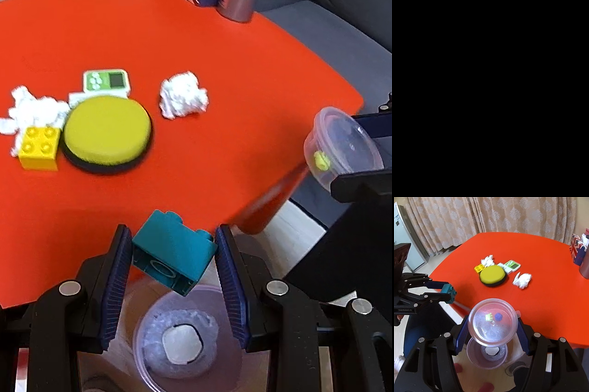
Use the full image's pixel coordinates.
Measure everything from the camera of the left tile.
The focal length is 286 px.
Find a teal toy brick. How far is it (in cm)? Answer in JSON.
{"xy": [173, 252], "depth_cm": 11.0}
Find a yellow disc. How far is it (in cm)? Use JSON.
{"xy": [106, 133], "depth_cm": 21.9}
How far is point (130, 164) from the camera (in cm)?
21.9
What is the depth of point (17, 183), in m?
0.207
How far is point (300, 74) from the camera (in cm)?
38.2
